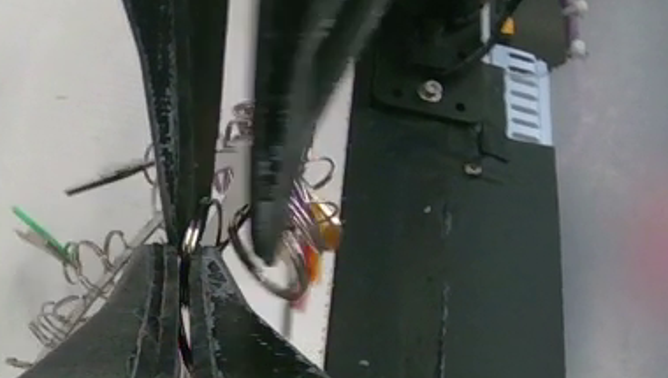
[INFO] farther one between the spot at pixel [306, 377] and the spot at pixel [412, 36]: spot at pixel [412, 36]
[INFO] the spot at pixel [429, 7] distance from lens (cm): 49.2
[INFO] distance from camera to the spot at pixel [74, 153] (cm): 39.5
[INFO] range delta the spot at pixel [554, 181] minus the spot at pixel [275, 20] (cm): 36.1
[INFO] the spot at pixel [521, 213] camera depth (cm): 46.5
[INFO] line length the spot at pixel [275, 20] to the spot at pixel [74, 153] (cm): 30.3
[INFO] Euclidean the spot at pixel [306, 377]–the spot at pixel [412, 36] (cm): 42.9
